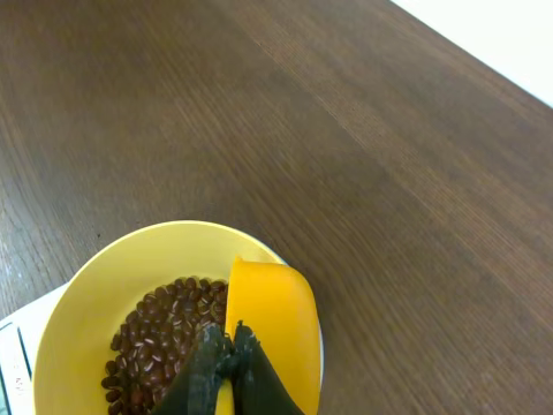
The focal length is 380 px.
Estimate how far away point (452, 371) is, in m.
0.213
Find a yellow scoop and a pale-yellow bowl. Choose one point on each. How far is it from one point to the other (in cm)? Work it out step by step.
Yellow scoop: pixel (270, 295), depth ≈ 12.1 cm
Pale-yellow bowl: pixel (184, 248), depth ≈ 19.5 cm
Offset in the image plane ≈ 3.8 cm
Depth offset = 19.5 - 12.1 = 7.4 cm
Total distance = √(offset in the image plane² + depth offset²) = √(3.8² + 7.4²) = 8.3 cm
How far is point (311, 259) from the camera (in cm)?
25.6
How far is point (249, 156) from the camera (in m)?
0.306
